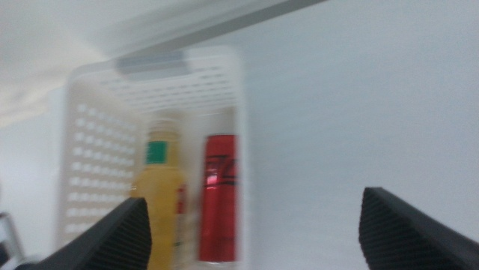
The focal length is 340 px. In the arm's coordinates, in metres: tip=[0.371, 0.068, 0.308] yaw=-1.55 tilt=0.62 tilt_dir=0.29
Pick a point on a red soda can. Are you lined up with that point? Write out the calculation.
Red soda can: pixel (218, 198)
Going straight down, the gripper lands at: (294, 211)
Gap right in the image ≈ -0.078 m
Gap up in the image ≈ 0.018 m
Image right, in the arm's axes = (cos(yaw), sin(yaw)) = (cos(-1.55), sin(-1.55)) = (0.021, -1.000)
Image up, in the arm's axes = (-sin(yaw), cos(yaw)) = (1.000, 0.021)
Move = gap right · image right + gap up · image up = -0.078 · (0.021, -1.000) + 0.018 · (1.000, 0.021) = (0.016, 0.078) m
Target = tip + move = (0.371, 0.068) + (0.016, 0.078) = (0.387, 0.146) m
Length of the move = √(0.016² + 0.078²) = 0.080 m
Lined up (within 0.02 m)? 0.080 ≥ 0.02, so no
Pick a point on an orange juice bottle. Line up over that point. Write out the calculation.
Orange juice bottle: pixel (161, 202)
Going straight down, the gripper lands at: (294, 211)
Gap right in the image ≈ -0.138 m
Gap up in the image ≈ 0.015 m
Image right, in the arm's axes = (cos(yaw), sin(yaw)) = (cos(-1.55), sin(-1.55)) = (0.021, -1.000)
Image up, in the arm's axes = (-sin(yaw), cos(yaw)) = (1.000, 0.021)
Move = gap right · image right + gap up · image up = -0.138 · (0.021, -1.000) + 0.015 · (1.000, 0.021) = (0.012, 0.138) m
Target = tip + move = (0.371, 0.068) + (0.012, 0.138) = (0.383, 0.206) m
Length of the move = √(0.012² + 0.138²) = 0.139 m
Lined up already (within 0.02 m)? 0.139 ≥ 0.02, so no
